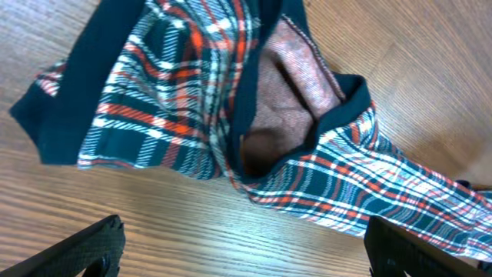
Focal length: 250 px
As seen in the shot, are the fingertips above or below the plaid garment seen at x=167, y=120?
Below.
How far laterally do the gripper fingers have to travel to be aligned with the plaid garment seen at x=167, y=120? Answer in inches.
2 to the left
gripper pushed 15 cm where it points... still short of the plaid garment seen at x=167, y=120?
No.
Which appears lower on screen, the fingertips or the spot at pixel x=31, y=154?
The fingertips.
